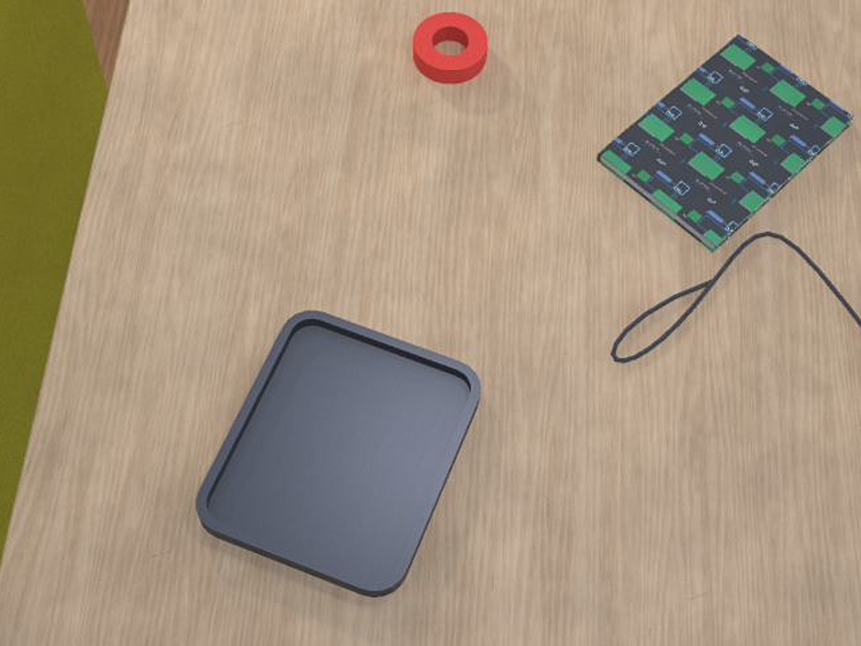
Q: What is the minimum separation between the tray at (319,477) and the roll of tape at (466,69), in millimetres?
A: 254 mm
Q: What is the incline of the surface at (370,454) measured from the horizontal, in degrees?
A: 0°
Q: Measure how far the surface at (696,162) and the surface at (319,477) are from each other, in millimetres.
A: 414 mm
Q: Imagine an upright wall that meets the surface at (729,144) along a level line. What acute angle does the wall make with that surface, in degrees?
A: 90°
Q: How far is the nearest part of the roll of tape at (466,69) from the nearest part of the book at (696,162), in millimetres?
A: 132 mm
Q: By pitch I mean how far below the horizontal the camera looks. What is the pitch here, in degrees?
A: 61°
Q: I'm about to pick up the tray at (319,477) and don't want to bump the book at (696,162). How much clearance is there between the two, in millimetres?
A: 222 mm
